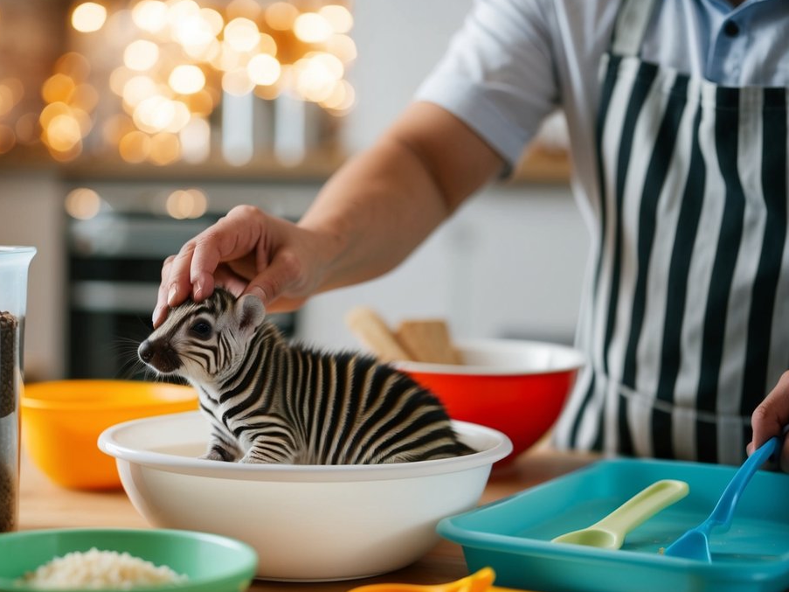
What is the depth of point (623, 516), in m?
0.87
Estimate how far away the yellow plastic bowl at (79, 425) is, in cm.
111.4
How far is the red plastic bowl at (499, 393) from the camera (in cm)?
118.8
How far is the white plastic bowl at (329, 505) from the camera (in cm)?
77.0
